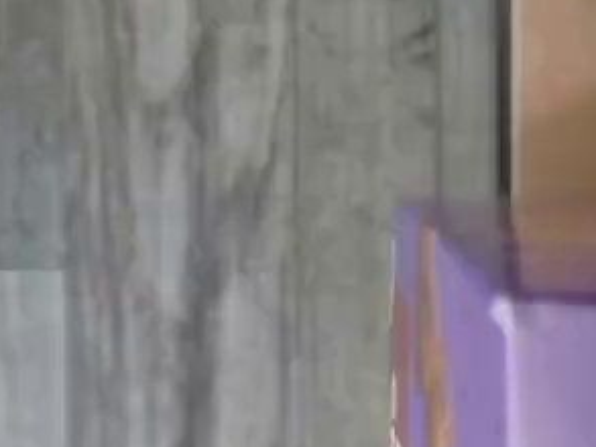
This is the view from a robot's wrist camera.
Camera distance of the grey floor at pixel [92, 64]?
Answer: 0.401 m
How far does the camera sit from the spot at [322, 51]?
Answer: 0.400 m
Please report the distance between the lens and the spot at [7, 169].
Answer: 0.405 m
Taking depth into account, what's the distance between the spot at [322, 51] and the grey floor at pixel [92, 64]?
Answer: 0.075 m
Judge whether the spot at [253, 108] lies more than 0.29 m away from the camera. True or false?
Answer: True
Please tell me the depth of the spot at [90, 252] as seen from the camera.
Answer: 0.406 m
